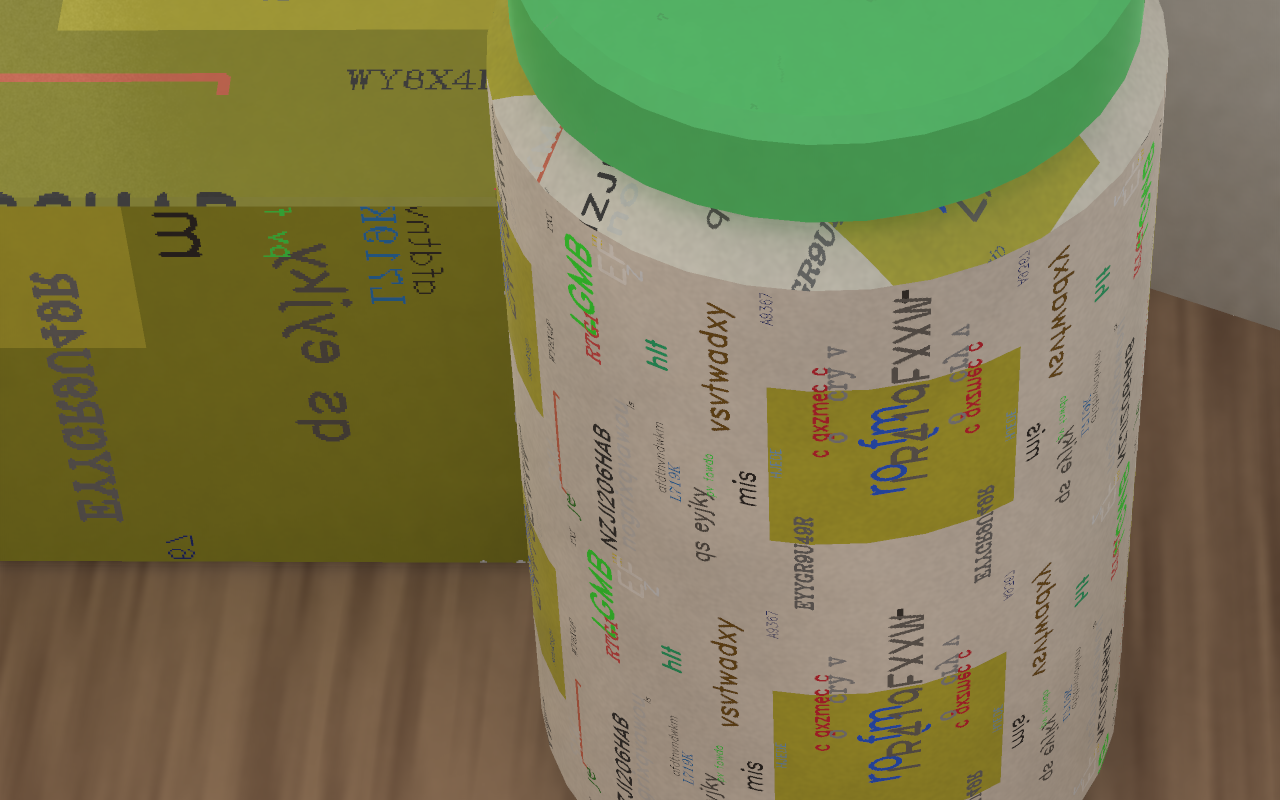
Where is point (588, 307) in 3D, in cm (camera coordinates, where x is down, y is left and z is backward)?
(-1.0, 0.5, -44.5)

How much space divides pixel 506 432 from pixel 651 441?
8.4 centimetres

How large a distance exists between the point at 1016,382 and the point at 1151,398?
0.130 meters

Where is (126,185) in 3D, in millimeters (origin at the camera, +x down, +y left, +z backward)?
(-26, 62, -508)

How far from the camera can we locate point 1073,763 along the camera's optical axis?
51.1 cm

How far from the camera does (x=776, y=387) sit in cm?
43.9

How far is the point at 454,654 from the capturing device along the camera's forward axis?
54.7 cm

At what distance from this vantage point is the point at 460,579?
55.5 centimetres

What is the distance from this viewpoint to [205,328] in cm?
52.3

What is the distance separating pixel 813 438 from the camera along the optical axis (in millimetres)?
444

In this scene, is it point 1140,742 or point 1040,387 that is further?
point 1140,742

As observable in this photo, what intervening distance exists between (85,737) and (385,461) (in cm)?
5.2

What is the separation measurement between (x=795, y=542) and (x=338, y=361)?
3.56 inches

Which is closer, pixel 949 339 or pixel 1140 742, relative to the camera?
pixel 949 339

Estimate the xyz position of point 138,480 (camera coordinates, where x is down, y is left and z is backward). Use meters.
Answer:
(0.010, 0.065, -0.545)

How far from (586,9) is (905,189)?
0.037 meters

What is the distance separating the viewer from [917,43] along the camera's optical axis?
0.422 m

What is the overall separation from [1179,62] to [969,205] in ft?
0.433

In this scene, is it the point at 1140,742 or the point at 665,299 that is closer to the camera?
the point at 665,299

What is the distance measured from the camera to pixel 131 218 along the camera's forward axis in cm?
50.9

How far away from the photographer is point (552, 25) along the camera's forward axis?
0.427 m
